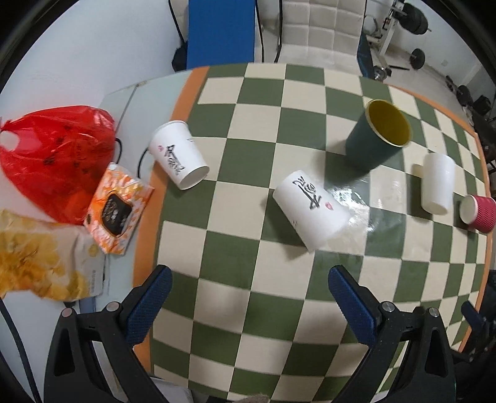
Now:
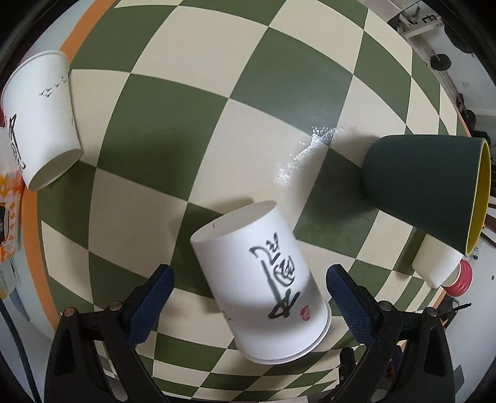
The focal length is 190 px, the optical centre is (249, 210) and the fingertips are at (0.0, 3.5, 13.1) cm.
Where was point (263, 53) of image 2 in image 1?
[283, 119]
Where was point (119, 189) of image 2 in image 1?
[231, 189]
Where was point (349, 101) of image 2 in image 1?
[328, 127]
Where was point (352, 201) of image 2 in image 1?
[349, 172]
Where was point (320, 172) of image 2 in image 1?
[326, 163]
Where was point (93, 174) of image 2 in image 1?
[215, 184]
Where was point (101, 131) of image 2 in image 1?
[217, 164]
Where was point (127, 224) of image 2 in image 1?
[236, 207]
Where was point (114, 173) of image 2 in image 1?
[227, 182]
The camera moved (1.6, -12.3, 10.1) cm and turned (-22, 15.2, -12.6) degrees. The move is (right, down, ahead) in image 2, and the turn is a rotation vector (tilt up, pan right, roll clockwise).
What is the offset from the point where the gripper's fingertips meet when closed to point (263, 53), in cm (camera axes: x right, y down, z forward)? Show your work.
Same point in image 1: (283, 119)
Lens distortion: too large to triangulate
Depth ≈ 12.3 cm
Right of the camera ≈ 1.2 cm
Down from the camera ≈ -13.6 cm
From the fingertips = (right, down, depth) - fingertips = (1.2, -13.6, 12.3) - (0.0, 3.5, 13.1) = (1.2, -17.1, -0.8) cm
If I closed now, would that point be between the fingertips? no
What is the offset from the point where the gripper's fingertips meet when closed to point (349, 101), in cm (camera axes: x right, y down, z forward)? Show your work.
Same point in image 1: (328, 127)
Lens distortion: too large to triangulate
Depth ≈ 14.4 cm
Right of the camera ≈ 9.7 cm
Down from the camera ≈ -10.6 cm
From the fingertips = (right, down, depth) - fingertips = (9.7, -10.6, 14.4) - (0.0, 3.5, 13.1) = (9.7, -14.1, 1.3) cm
If I closed now, would that point be between the fingertips? no
